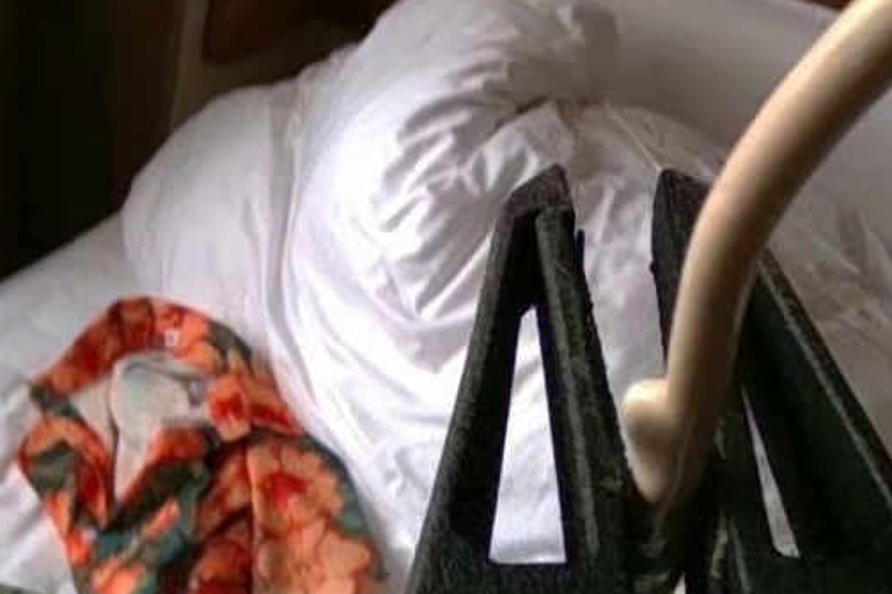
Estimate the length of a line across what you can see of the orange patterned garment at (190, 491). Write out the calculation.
True size ≈ 22.5 cm
Opposite edges: (65, 552), (306, 435)
Apparent size = √((306 − 65)² + (552 − 435)²) = 268 px
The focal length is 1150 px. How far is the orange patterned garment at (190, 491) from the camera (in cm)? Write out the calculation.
Depth = focal length × true size / apparent size = 1150 × 22.5 / 268 = 96.5 cm
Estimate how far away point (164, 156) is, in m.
1.363
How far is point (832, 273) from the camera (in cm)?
118.6
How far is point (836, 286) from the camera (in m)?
1.167
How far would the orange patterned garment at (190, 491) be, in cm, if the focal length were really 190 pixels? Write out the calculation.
Depth = focal length × true size / apparent size = 190 × 22.5 / 268 = 16.0 cm
